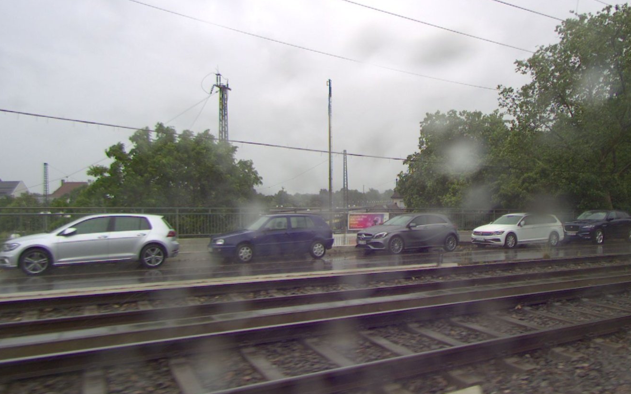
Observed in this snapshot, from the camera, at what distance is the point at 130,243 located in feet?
42.7

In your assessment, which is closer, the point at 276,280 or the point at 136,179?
the point at 276,280

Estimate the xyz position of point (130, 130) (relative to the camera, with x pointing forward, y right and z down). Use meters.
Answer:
(24.09, -8.97, -3.12)

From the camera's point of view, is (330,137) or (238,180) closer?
(238,180)

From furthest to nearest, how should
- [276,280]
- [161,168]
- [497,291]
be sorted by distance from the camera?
[161,168] > [276,280] > [497,291]

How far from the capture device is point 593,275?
27.0 feet

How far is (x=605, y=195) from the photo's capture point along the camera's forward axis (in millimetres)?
33452

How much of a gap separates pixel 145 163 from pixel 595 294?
21.7m

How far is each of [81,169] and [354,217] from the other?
1402 centimetres

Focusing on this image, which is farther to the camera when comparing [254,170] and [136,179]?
[254,170]

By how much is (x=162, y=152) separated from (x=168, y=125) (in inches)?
114

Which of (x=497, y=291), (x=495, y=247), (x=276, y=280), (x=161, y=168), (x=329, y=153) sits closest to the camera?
(x=497, y=291)

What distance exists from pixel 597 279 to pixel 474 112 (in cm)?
5733

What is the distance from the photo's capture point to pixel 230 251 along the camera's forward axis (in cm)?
1418

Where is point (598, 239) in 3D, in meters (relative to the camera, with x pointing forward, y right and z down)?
(21.22, 13.57, 1.94)

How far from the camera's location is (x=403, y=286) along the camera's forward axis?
7.52 meters

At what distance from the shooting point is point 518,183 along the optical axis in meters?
30.6

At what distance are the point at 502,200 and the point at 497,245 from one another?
13.3 m

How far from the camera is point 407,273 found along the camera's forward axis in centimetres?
937

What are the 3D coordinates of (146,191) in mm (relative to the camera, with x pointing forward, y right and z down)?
(23217, -7938, -255)

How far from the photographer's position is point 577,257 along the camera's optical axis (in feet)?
38.2

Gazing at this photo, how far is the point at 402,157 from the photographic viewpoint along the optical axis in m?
72.1

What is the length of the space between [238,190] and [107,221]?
16.0 m
